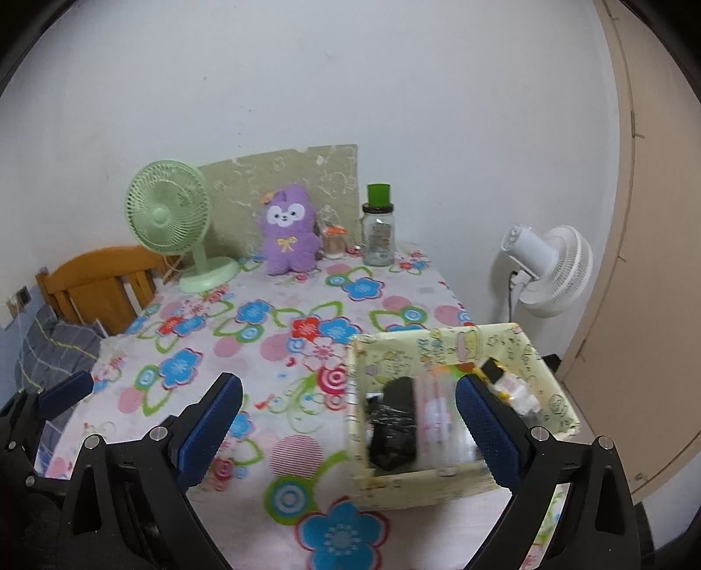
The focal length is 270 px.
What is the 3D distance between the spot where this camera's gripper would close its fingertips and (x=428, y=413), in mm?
132

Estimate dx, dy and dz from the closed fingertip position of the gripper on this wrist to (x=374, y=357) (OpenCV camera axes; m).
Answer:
(0.026, 0.022, 0.143)

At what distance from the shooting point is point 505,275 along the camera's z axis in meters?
0.816

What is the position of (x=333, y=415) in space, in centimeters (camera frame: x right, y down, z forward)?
(-1.8, 13.5, 29.9)

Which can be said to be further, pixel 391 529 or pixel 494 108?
pixel 494 108

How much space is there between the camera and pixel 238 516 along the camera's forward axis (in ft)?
0.612

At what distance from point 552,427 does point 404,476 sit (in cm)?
15.5

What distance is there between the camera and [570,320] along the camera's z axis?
3.076ft

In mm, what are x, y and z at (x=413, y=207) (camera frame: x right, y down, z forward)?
(177, -254, 692)

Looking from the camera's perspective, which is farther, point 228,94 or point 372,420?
point 228,94

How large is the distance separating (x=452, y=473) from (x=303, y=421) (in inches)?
7.73

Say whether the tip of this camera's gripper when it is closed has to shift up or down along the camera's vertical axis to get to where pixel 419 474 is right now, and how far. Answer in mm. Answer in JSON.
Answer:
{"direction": "down", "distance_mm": 76}

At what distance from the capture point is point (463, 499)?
0.192m

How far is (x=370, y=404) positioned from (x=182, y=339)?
0.369 m

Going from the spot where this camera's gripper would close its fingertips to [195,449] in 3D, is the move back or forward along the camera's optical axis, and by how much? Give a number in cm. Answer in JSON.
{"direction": "back", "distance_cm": 6.2}

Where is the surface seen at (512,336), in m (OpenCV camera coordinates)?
(0.186, 0.041, 0.264)

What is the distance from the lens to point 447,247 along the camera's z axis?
756 mm

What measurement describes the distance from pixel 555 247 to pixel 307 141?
727 millimetres

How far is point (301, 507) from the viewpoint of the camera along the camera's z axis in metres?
0.202

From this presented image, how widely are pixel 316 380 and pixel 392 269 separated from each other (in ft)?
1.121

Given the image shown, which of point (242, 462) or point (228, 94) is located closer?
point (242, 462)

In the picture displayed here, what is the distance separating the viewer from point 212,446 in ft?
0.258

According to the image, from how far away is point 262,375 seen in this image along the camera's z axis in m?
0.356

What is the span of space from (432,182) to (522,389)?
2.023 feet

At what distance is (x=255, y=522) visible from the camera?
183 millimetres

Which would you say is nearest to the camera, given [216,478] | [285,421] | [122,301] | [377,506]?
[377,506]

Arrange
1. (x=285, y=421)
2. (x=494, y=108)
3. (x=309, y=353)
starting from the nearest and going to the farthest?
(x=285, y=421), (x=309, y=353), (x=494, y=108)
